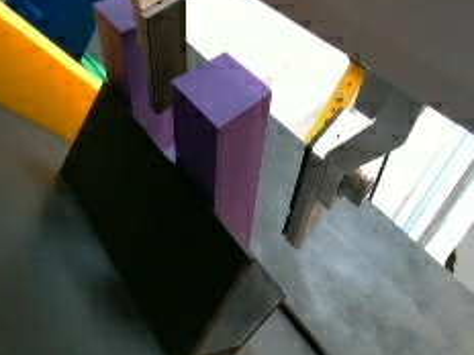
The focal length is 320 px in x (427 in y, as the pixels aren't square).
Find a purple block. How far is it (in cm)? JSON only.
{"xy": [221, 111], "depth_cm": 12.2}
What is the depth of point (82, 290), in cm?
12.8
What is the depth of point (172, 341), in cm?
13.7
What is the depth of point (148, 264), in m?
0.149
